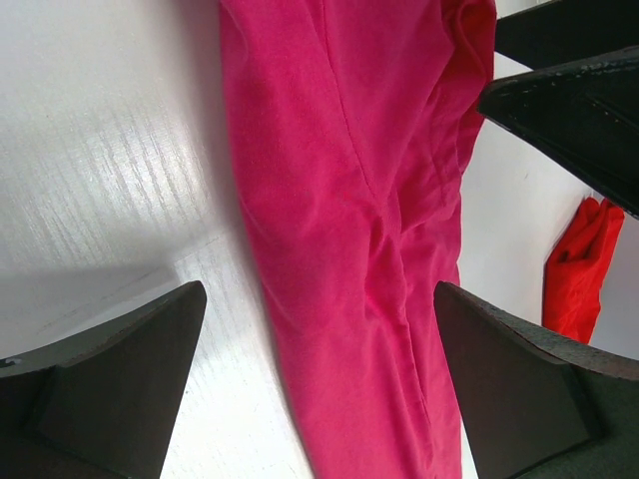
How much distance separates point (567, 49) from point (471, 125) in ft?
0.22

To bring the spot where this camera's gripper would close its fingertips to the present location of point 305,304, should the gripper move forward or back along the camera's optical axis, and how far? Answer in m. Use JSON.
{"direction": "forward", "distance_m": 0.029}

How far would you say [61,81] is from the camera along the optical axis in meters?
0.12

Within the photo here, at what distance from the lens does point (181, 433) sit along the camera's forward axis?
0.17 metres

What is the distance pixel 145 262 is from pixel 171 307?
0.03 metres

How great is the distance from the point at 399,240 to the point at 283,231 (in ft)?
0.29

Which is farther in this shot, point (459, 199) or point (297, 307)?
point (459, 199)

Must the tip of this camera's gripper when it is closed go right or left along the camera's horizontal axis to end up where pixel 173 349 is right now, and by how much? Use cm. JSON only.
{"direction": "left", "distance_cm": 4.4}

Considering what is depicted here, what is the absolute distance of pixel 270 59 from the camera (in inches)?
5.36

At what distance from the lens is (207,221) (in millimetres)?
158

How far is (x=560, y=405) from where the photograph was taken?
0.07m

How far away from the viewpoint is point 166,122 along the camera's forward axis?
0.14 m

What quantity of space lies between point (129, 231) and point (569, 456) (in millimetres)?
139

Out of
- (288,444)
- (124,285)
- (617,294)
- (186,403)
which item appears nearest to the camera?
(124,285)

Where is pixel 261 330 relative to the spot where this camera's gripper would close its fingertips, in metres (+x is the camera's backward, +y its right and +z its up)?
(-0.039, -0.028, -0.024)

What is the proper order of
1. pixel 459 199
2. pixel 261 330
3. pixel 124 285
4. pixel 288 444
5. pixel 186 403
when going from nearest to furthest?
pixel 124 285
pixel 186 403
pixel 261 330
pixel 288 444
pixel 459 199

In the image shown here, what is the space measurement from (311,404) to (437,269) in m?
0.13

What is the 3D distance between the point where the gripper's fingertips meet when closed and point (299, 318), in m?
0.03

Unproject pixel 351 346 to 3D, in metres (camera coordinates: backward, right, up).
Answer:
(-0.210, 0.016, -0.054)

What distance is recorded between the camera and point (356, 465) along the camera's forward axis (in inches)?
10.04

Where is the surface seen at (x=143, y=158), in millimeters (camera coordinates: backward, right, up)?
(-137, -63, 31)

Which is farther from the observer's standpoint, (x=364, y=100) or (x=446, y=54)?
(x=446, y=54)

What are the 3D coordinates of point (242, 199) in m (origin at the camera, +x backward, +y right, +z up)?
(-0.146, -0.030, 0.017)

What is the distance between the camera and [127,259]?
0.460ft

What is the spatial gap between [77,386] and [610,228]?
664mm

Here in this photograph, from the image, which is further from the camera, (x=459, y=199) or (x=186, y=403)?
(x=459, y=199)

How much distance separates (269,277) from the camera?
0.17 meters
